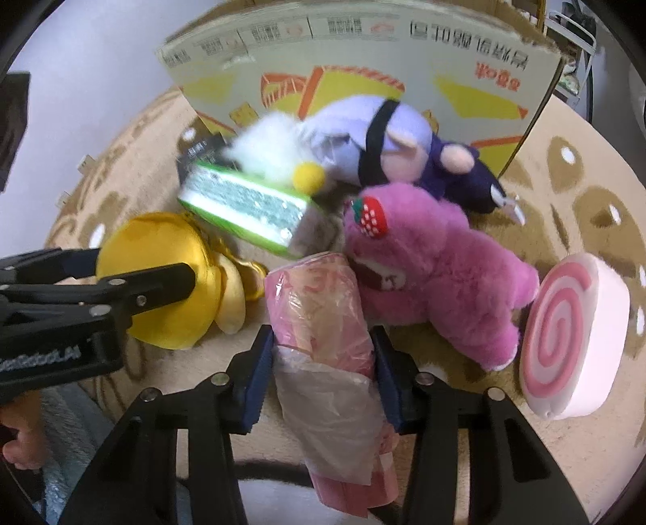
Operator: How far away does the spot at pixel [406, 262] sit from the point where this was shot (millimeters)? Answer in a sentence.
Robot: Along the camera's viewing axis, the spot at pixel [406, 262] is 95 millimeters out.
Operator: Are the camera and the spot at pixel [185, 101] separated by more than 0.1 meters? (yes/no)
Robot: yes
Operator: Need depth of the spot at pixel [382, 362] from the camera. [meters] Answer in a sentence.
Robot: Seen from the camera, the spot at pixel [382, 362] lies at a depth of 0.087 meters.
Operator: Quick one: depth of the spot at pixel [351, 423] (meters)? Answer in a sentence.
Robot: The depth of the spot at pixel [351, 423] is 0.080 meters.
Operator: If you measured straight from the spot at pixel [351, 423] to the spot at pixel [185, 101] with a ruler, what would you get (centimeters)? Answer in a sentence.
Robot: The 3D distance between the spot at pixel [351, 423] and the spot at pixel [185, 101] comes to 38.3 centimeters.
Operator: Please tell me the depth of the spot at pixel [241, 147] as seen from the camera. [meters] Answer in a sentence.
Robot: From where the picture was taken, the spot at pixel [241, 147] is about 0.115 meters away.
